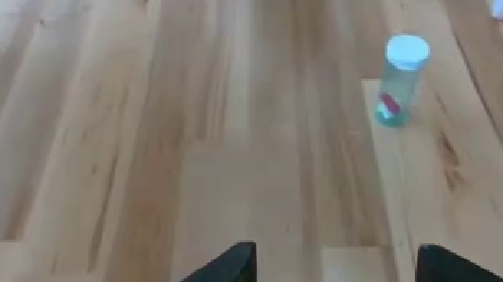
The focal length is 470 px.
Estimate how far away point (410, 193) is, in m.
0.304
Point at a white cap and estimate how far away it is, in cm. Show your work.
Pixel: (407, 46)
Edges: (385, 53), (428, 53)
Size in pixels = 428 - 385 = 43 px
Real size ≈ 2.7 cm
Depth = focal length × real size / size in pixels = 470 × 2.7 / 43 = 29.5 cm
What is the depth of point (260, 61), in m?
0.372
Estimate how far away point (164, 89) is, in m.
0.350
